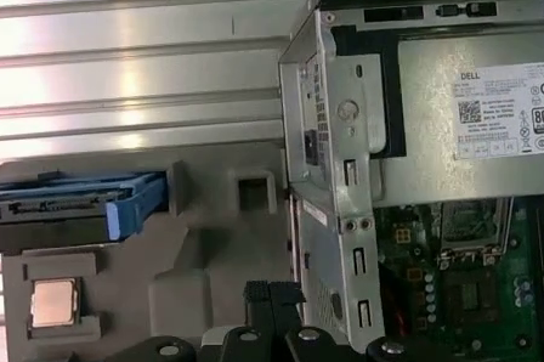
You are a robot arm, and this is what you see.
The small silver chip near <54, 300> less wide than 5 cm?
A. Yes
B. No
A
